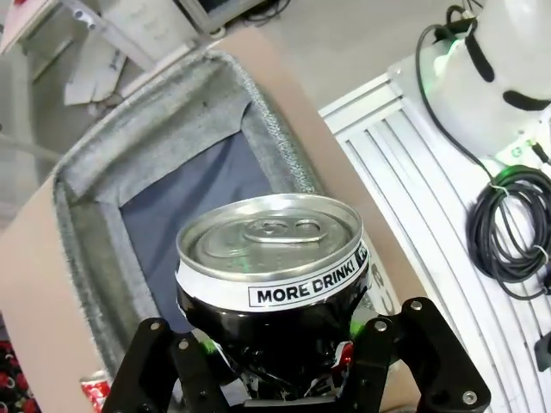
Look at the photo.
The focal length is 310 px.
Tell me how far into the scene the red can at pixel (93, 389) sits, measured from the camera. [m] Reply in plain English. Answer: By my estimate, the red can at pixel (93, 389) is 0.257 metres from the camera.
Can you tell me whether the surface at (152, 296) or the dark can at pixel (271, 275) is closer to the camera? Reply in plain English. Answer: Of the two, the surface at (152, 296) and the dark can at pixel (271, 275), the one nearest the camera is the dark can at pixel (271, 275).
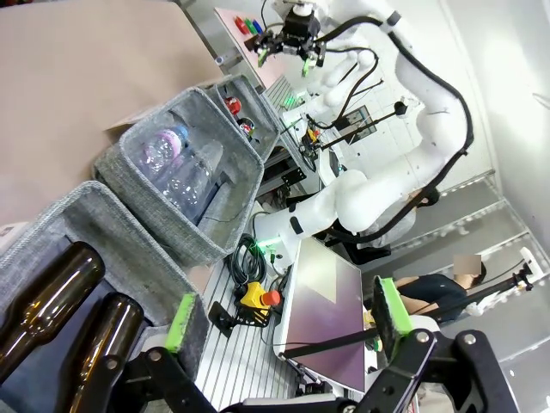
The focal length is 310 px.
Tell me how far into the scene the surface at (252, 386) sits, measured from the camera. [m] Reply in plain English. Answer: By my estimate, the surface at (252, 386) is 0.703 metres from the camera.
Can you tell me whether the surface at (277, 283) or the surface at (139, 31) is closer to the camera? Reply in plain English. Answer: Of the two, the surface at (277, 283) and the surface at (139, 31), the one nearest the camera is the surface at (139, 31).
